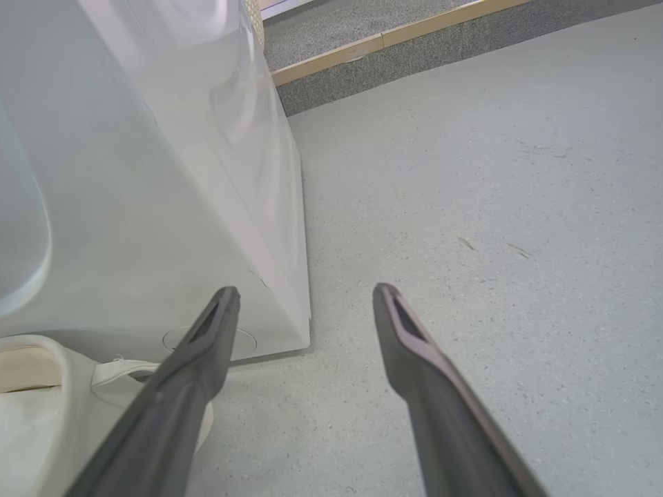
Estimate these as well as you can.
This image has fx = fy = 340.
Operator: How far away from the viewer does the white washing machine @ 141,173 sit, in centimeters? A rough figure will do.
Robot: The distance between the lens and the white washing machine @ 141,173 is 21 cm.
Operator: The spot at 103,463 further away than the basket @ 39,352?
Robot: No.
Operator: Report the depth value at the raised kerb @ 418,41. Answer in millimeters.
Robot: Looking through the camera, the raised kerb @ 418,41 is about 810 mm away.
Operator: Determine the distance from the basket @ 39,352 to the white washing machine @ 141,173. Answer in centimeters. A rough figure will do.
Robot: The distance of the basket @ 39,352 from the white washing machine @ 141,173 is about 28 cm.
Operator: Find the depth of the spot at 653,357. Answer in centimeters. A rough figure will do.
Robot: The spot at 653,357 appears at a camera distance of 38 cm.
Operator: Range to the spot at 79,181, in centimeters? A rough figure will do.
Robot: From the viewpoint of this photo, the spot at 79,181 is 21 cm away.
